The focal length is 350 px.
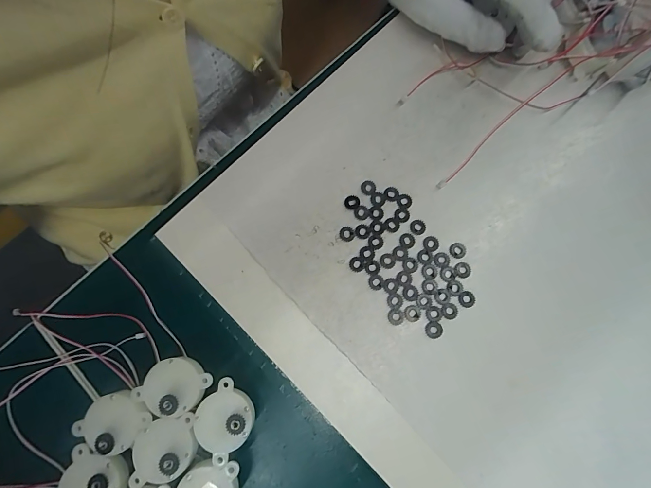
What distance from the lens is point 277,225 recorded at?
0.798ft

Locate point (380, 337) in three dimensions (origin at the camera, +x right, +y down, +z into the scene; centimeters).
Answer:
(3.6, 6.1, 22.9)

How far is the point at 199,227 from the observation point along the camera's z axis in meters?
0.246

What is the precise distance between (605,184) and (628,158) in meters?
0.021

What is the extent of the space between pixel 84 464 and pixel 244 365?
0.320 feet

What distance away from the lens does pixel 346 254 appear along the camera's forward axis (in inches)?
9.46

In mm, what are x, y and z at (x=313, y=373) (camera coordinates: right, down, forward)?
(-8, 83, 225)

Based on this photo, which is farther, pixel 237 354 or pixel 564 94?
pixel 564 94

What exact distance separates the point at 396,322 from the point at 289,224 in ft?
0.320

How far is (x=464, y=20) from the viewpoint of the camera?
0.798 feet

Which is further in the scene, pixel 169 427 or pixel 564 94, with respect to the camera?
pixel 564 94

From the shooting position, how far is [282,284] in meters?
0.236

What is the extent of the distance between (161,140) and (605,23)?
31.7 centimetres

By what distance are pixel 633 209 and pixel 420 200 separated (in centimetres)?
15.0

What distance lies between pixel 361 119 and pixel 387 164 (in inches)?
1.57

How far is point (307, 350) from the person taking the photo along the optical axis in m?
0.228

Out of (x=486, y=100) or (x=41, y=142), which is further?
(x=486, y=100)

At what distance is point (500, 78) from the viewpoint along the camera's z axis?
0.863 feet

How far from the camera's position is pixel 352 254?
24.0 centimetres

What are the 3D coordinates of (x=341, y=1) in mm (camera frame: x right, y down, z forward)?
(16, -247, 358)

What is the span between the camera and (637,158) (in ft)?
0.800
